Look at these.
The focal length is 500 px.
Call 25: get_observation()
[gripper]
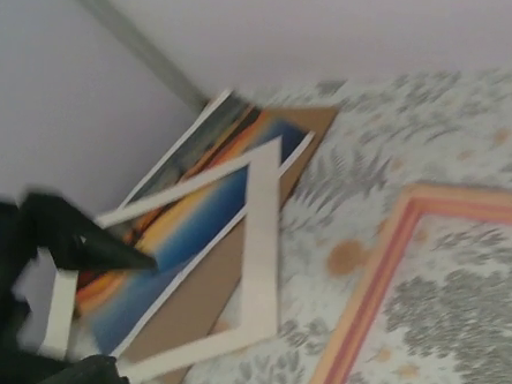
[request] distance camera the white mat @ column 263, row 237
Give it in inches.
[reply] around 23.9 in
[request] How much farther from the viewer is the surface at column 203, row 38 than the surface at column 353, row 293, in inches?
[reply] around 14.2 in
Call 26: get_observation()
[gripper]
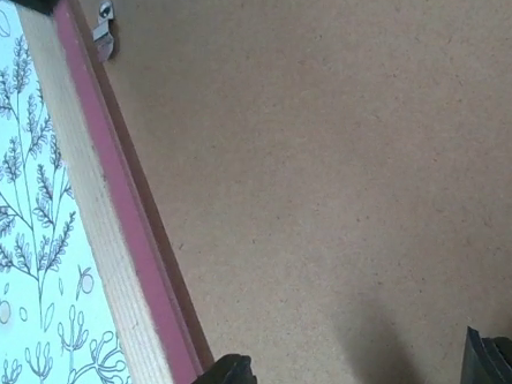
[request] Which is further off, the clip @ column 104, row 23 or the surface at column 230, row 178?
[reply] the clip @ column 104, row 23
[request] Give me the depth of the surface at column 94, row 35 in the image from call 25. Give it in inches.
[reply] around 34.4 in
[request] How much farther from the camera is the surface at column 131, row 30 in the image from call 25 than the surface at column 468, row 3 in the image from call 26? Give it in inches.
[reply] 31.3 in
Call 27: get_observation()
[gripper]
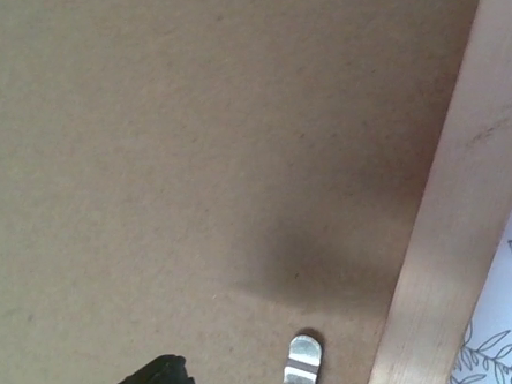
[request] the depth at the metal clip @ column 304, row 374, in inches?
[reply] around 4.9 in
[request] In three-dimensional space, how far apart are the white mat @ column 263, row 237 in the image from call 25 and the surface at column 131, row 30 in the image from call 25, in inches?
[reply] around 19.1 in
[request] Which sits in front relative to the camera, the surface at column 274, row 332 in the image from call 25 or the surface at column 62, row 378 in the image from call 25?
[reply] the surface at column 62, row 378 in the image from call 25
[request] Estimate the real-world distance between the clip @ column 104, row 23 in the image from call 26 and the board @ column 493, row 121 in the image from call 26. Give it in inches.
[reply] around 5.4 in
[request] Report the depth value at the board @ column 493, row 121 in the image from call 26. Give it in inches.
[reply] around 3.8 in
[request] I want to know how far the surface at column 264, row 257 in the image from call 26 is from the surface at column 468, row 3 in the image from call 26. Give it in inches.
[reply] around 3.0 in
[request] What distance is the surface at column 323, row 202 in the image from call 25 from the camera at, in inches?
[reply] around 22.9 in
